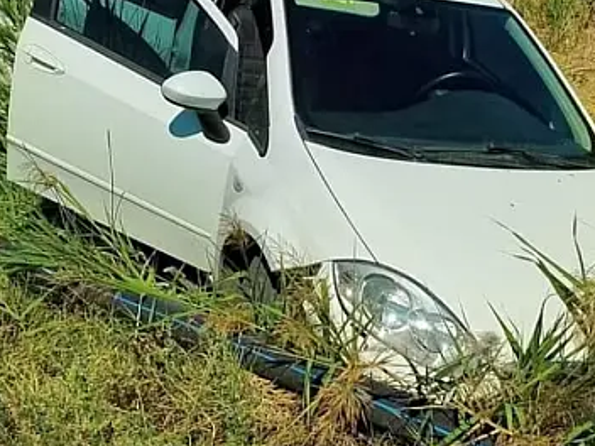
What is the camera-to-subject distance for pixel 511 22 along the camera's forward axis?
6.04 m

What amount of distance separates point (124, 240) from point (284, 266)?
3.29 feet

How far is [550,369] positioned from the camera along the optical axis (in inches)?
163

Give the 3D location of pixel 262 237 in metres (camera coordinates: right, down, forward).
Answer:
(-0.12, 0.05, 4.91)

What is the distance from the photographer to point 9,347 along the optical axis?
5176 mm

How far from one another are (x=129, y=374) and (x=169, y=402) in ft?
0.80

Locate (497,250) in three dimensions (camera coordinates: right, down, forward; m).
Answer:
(0.66, 0.09, 4.66)

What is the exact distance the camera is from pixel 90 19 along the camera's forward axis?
604 centimetres

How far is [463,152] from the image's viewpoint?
5212mm

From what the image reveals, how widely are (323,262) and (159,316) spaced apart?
713mm

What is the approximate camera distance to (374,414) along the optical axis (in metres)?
4.27

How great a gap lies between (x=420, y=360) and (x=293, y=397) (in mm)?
453

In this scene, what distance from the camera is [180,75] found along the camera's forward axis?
17.0 feet

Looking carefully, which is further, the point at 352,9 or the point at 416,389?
the point at 352,9

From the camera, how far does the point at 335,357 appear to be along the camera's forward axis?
14.4 ft

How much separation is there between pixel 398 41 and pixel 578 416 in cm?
199

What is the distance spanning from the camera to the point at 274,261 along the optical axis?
4.82m

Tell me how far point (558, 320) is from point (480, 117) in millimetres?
1414

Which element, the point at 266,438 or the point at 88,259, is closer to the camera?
the point at 266,438

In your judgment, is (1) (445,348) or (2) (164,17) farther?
(2) (164,17)

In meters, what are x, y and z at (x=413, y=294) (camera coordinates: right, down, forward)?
(0.36, 0.23, 4.46)
